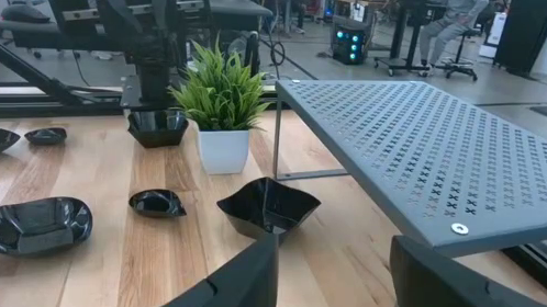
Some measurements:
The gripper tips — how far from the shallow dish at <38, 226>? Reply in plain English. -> Around 0.349 meters to the shallow dish at <38, 226>.
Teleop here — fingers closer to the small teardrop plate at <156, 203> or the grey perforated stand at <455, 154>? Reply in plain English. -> The grey perforated stand, it's closer.
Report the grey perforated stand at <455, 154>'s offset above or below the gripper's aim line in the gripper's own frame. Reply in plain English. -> Move 0.021 meters down.
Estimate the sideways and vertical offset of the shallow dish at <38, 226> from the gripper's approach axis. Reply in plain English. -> The gripper should go 0.262 meters left and 0.097 meters down.
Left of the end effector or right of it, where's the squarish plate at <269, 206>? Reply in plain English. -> Left, I think.
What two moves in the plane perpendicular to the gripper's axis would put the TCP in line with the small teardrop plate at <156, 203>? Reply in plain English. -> It's 0.177 meters left and 0.104 meters down.
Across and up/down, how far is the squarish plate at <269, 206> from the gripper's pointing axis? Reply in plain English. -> You'd move 0.046 meters left and 0.109 meters down.
